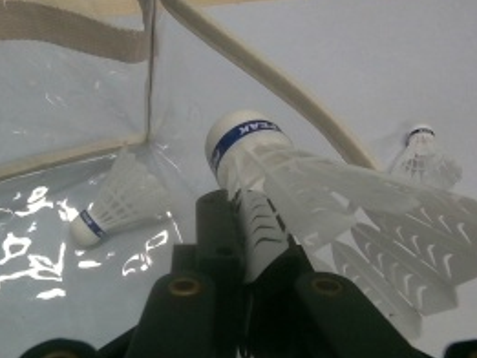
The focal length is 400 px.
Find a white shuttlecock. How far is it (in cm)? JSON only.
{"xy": [132, 196], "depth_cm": 29.4}
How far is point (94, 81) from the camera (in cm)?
35.4
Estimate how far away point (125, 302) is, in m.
0.316
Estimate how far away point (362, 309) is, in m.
0.065
